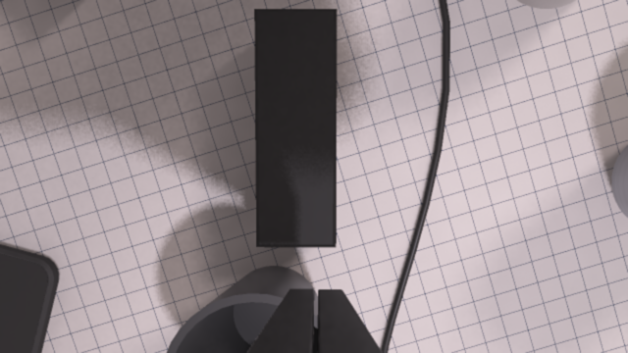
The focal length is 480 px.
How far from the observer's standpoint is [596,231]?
0.773 feet

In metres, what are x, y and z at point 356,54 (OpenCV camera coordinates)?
(0.021, -0.059, 0.231)

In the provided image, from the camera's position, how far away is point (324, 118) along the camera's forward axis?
18.7 cm

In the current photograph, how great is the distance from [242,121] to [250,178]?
0.028 meters

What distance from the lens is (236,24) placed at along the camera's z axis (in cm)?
23.0

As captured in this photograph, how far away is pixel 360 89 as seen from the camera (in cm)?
23.2

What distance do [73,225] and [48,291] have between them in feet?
0.110

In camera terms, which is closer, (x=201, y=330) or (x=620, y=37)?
(x=201, y=330)

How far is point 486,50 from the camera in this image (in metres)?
0.230

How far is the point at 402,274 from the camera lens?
0.235 m

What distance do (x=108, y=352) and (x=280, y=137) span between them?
148 mm

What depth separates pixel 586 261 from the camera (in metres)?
0.237

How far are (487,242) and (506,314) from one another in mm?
38

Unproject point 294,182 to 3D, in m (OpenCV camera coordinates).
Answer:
(-0.008, 0.003, 0.189)

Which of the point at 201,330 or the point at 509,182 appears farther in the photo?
the point at 509,182

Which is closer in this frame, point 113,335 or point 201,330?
point 201,330

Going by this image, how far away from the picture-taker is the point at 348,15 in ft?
0.752

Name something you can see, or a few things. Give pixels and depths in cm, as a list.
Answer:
- block [295,126]: 18.7 cm
- cup [240,318]: 23.6 cm
